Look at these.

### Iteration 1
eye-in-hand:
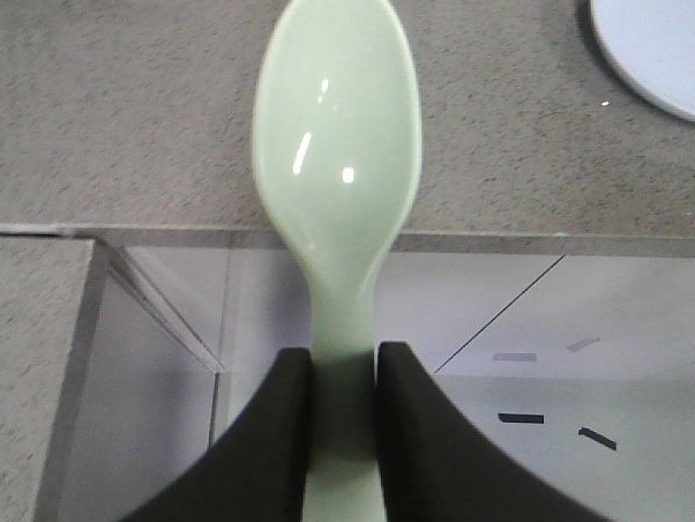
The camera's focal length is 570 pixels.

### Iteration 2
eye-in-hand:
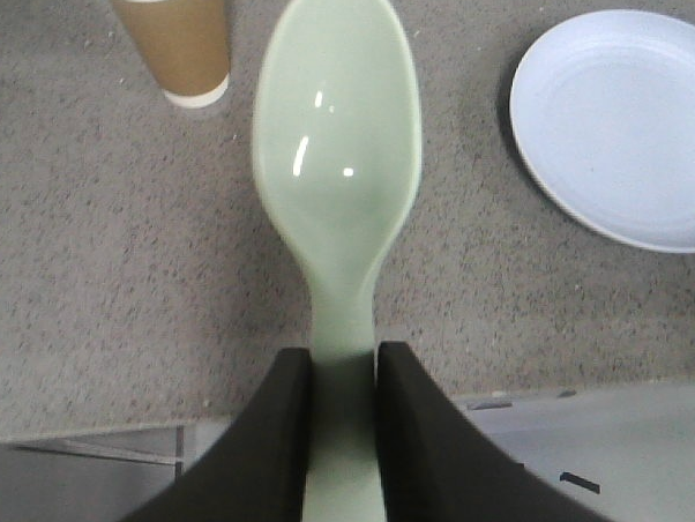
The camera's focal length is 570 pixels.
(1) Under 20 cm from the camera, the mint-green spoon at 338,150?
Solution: Yes
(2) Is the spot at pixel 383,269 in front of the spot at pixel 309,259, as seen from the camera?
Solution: No
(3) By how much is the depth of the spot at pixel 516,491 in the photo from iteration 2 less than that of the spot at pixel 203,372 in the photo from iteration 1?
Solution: 89.4 cm
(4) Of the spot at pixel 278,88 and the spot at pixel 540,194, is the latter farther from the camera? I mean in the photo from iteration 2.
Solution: Yes
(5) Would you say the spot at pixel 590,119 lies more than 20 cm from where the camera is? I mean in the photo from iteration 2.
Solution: Yes
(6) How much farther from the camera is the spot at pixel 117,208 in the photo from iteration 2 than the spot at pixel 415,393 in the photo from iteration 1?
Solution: 33.7 cm
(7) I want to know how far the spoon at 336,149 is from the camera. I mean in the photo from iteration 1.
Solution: 13.4 cm
